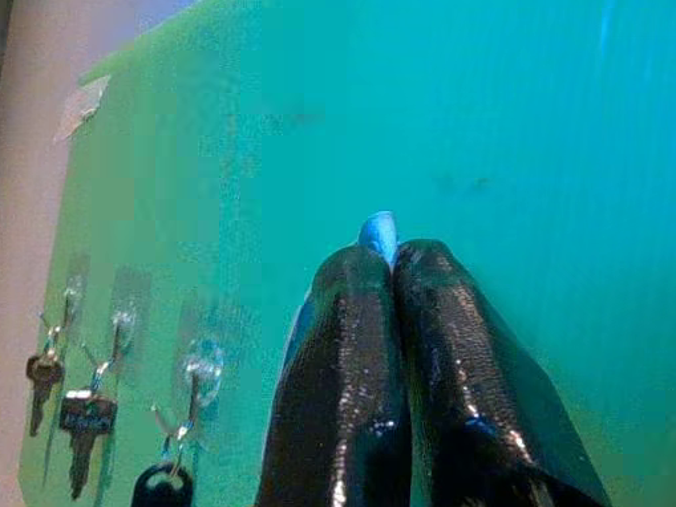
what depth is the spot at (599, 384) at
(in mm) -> 89 mm
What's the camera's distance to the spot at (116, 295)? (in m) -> 0.283 m
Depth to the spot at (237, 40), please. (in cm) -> 21.3 cm
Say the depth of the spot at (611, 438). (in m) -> 0.087 m
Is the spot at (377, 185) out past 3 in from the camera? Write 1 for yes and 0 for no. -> 1
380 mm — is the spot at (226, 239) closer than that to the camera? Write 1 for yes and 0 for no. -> 1
